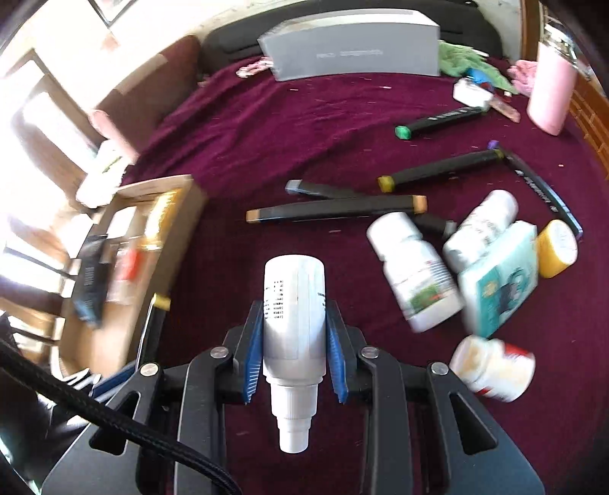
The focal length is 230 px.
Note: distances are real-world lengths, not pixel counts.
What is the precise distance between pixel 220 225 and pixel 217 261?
1.53 inches

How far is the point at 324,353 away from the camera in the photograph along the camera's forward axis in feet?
0.33

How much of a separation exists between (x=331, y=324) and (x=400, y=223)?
8.1 centimetres

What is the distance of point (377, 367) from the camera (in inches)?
2.74

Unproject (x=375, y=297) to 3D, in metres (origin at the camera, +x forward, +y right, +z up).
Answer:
(0.154, 0.058, -0.033)

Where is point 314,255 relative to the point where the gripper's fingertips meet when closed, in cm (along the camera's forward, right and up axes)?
(5.4, 1.6, 3.2)

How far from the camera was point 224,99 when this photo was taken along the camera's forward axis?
1.183 ft

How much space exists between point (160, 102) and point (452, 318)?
160.3 centimetres

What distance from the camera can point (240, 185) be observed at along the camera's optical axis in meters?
0.24

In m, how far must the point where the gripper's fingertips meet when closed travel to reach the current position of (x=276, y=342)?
0.03

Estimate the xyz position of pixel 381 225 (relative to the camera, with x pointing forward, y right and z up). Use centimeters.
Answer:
(14.6, 5.9, 1.6)

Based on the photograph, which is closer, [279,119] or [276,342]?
[276,342]

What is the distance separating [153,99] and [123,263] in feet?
4.38

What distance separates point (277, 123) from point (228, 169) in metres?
0.09

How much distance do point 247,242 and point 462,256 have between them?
173 mm

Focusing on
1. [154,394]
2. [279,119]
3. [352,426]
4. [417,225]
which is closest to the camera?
[154,394]

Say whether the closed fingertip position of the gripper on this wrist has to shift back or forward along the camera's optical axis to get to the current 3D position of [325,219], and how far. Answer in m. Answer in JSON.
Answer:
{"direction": "forward", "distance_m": 0.064}

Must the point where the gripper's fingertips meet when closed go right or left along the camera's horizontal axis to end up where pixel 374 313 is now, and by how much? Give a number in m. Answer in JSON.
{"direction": "right", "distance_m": 0.055}

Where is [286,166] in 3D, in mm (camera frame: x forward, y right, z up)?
(236, -7, 88)

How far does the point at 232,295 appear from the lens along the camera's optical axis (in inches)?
7.45

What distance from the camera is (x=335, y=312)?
10.7 cm

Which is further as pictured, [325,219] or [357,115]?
[357,115]

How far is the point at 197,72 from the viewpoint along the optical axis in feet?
3.87

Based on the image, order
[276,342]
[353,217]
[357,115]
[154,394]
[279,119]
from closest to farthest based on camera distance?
[154,394], [276,342], [353,217], [357,115], [279,119]

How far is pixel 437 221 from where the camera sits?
15.0cm

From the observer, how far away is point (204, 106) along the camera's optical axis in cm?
35.5

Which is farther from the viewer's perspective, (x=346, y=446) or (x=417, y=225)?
(x=417, y=225)
